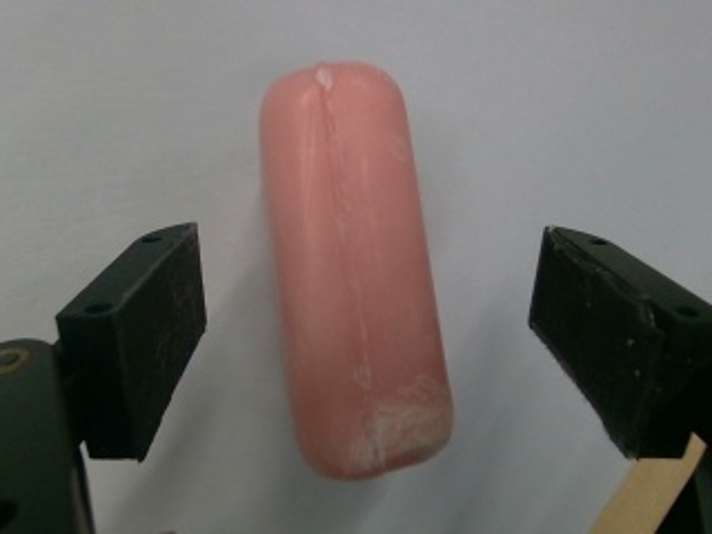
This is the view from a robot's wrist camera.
Okay, the spot at pixel (x=526, y=192) versus the spot at pixel (x=83, y=223): which one's closer to the camera?
A: the spot at pixel (x=526, y=192)
B: the spot at pixel (x=83, y=223)
Answer: B
Okay, the spot at pixel (x=210, y=437) versus the spot at pixel (x=690, y=241): which one's closer to the camera?
A: the spot at pixel (x=690, y=241)
B: the spot at pixel (x=210, y=437)
Answer: B
Okay, the spot at pixel (x=236, y=159) versus the spot at pixel (x=76, y=381): which one's closer to the camera?
A: the spot at pixel (x=76, y=381)
B: the spot at pixel (x=236, y=159)
Answer: A
From the camera, how far is the spot at pixel (x=492, y=248)?
A: 6 centimetres
B: 15 centimetres
C: 10 centimetres
D: 23 centimetres
Answer: B
